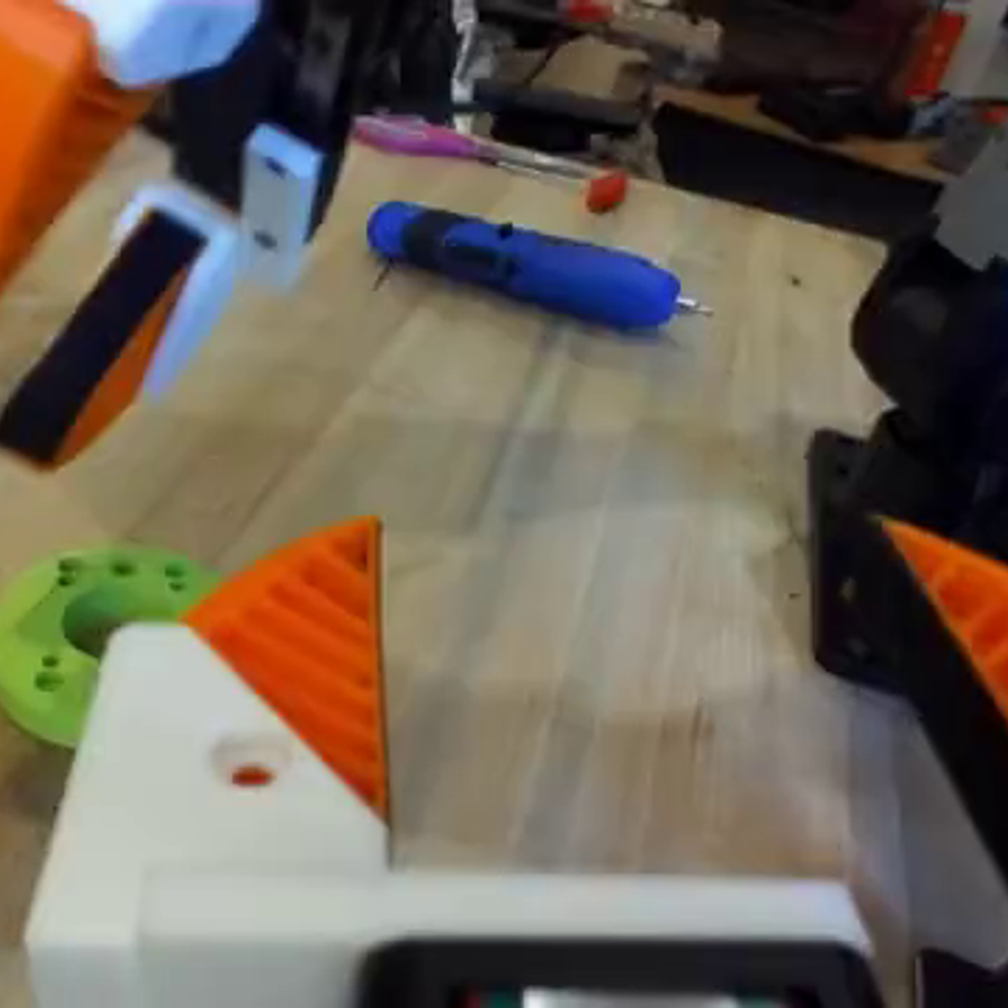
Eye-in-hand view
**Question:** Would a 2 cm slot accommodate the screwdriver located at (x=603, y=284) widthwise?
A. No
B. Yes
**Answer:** A. No

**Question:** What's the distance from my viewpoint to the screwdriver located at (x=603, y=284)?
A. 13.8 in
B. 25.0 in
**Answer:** B. 25.0 in

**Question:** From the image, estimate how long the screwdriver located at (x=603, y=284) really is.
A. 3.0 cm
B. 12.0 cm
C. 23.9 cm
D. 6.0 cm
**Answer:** C. 23.9 cm

